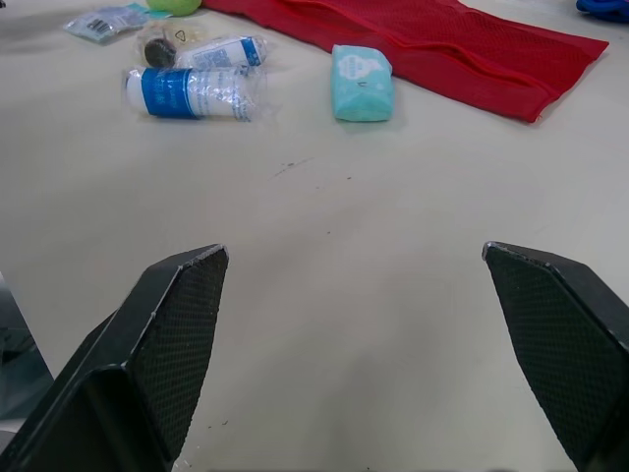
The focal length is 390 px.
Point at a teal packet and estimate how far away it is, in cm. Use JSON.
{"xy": [364, 93], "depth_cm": 26.0}
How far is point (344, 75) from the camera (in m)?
0.280
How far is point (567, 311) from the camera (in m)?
0.068
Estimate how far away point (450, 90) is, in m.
0.302
